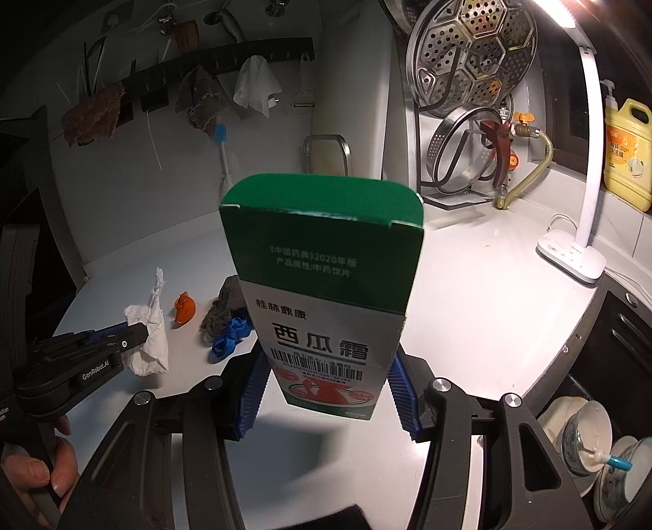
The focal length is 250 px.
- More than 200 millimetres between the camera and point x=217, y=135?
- Yes.
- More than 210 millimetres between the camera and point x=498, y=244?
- Yes.
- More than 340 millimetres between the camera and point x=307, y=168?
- Yes.
